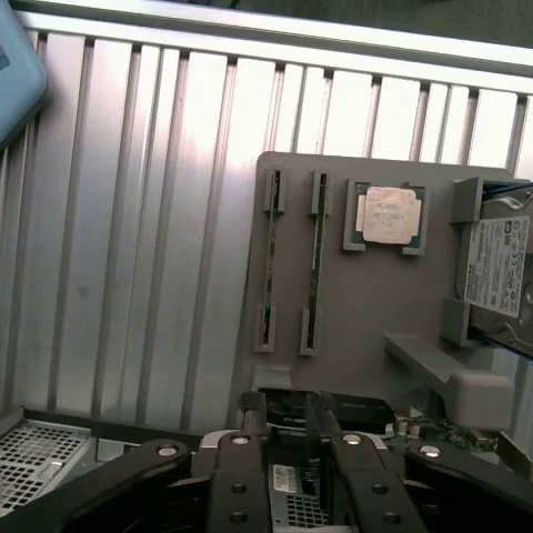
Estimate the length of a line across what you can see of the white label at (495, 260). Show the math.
Real size ≈ 6.0 cm
Edges: (490, 308), (501, 219)
Size in pixels = √((501 − 490)² + (308 − 219)²) = 90 px
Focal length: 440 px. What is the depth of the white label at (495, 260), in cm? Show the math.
Depth = focal length × real size ÷ size in pixels = 440 × 6.0 ÷ 90 = 29.3 cm
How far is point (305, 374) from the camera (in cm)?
36.2
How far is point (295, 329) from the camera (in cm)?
36.0
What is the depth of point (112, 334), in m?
0.37
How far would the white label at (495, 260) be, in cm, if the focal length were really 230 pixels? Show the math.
Depth = focal length × real size ÷ size in pixels = 230 × 6.0 ÷ 90 = 15.3 cm
